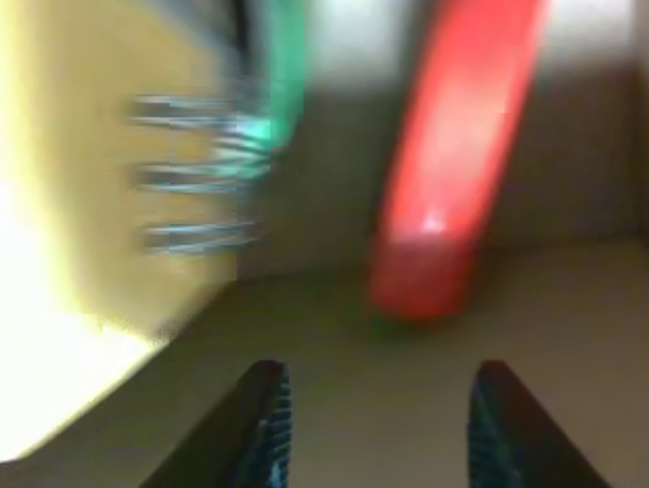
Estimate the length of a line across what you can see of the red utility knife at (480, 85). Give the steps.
True size ≈ 2.2 cm
Edge pixels: (422, 70), (523, 97)
Apparent size = √((523 − 422)² + (97 − 70)²) = 105 px
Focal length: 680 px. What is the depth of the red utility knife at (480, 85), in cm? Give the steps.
Depth = focal length × true size ÷ apparent size = 680 × 2.2 ÷ 105 = 14.2 cm
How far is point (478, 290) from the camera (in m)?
0.18
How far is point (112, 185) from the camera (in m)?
0.09
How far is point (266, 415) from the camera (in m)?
0.08
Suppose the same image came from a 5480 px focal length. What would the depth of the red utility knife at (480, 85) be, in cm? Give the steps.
Depth = focal length × true size ÷ apparent size = 5480 × 2.2 ÷ 105 = 114.8 cm
